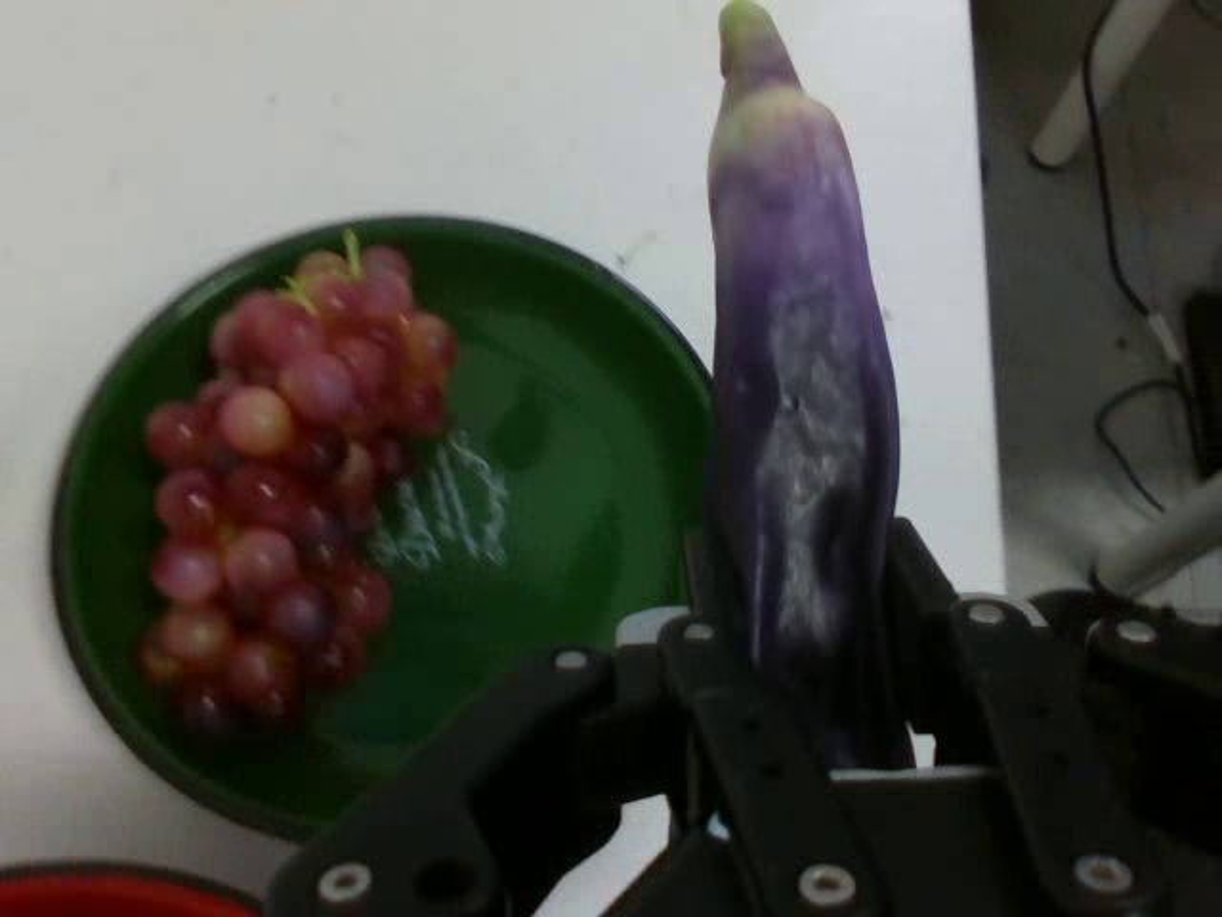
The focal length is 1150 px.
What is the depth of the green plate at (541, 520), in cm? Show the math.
True span ≈ 22.0 cm
Edges: (78, 670), (652, 305)
Span in the image = sqrt((652 - 78)^2 + (670 - 305)^2) = 680 px
Depth = focal length * true span / span in the image = 1150 * 22.0 / 680 = 37.2 cm
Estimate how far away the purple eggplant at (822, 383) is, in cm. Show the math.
True span ≈ 2.7 cm
Edges: (715, 388), (894, 380)
Span in the image = sqrt((894 - 715)^2 + (388 - 380)^2) = 179 px
Depth = focal length * true span / span in the image = 1150 * 2.7 / 179 = 17.3 cm
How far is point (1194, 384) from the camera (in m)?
1.087
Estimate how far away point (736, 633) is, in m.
0.154
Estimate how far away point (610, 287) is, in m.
0.415
